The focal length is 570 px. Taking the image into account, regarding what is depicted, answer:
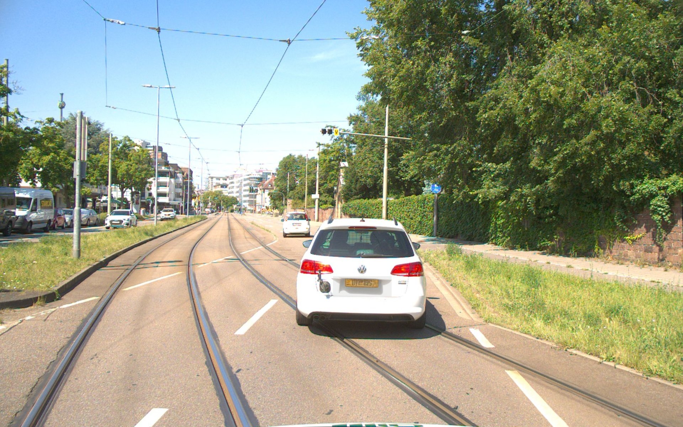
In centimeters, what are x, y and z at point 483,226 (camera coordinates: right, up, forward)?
(678, -77, 2848)

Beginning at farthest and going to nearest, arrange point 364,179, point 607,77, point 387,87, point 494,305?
point 364,179
point 387,87
point 607,77
point 494,305

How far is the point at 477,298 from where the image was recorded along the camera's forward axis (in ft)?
33.8

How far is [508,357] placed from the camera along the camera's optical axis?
21.8ft

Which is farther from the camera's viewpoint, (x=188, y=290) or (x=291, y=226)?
(x=291, y=226)

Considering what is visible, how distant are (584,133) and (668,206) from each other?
3.19 m

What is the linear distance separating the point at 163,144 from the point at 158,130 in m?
1.15

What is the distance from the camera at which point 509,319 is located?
339 inches

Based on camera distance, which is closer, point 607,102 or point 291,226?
point 607,102

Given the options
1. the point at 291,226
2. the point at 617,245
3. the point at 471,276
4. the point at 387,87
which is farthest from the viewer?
the point at 291,226

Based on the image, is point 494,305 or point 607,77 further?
point 607,77

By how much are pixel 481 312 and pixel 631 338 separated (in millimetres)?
2692

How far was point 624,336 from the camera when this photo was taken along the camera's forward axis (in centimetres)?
691

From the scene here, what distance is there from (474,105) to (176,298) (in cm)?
1895

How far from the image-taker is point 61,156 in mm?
52557

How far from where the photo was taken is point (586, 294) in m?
10.2

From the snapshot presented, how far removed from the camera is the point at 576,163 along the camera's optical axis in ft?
60.4

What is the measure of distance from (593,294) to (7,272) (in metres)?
10.9

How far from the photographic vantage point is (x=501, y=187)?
22.4 m

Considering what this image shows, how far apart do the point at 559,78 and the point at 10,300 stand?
1607 centimetres

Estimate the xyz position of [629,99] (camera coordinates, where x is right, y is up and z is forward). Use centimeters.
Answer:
(876, 327, 1780)

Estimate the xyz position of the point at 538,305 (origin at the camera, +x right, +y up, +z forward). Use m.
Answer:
(3.15, -1.49, 9.45)

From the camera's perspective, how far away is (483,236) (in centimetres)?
2839
